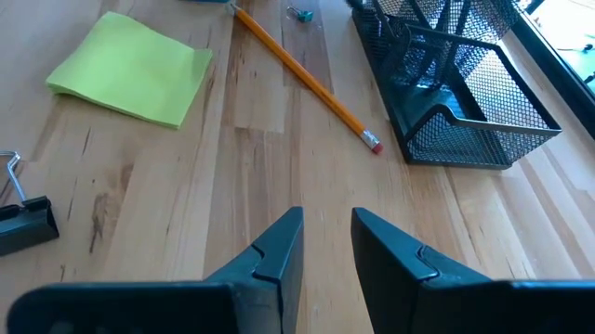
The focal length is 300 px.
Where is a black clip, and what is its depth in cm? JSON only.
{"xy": [28, 223], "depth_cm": 12.8}
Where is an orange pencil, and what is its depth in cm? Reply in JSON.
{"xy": [336, 106], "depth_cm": 23.5}
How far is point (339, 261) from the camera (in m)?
0.171
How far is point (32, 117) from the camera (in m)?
0.164
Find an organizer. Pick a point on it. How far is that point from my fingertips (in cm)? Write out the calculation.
Where the fingertips would meet: pixel (332, 218), depth ~ 10.9 cm
Organizer: pixel (474, 124), depth ~ 19.5 cm
Ahead = object depth - fingertip depth = 19.5 - 10.9 = 8.6 cm
Right of the fingertips ~ 10.0 cm
Down from the fingertips ~ -4.6 cm
Distance = sqrt(ahead**2 + right**2 + down**2) = sqrt(8.6**2 + 10.0**2 + (-4.6)**2) = 14.0 cm
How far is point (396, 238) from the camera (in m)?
0.079
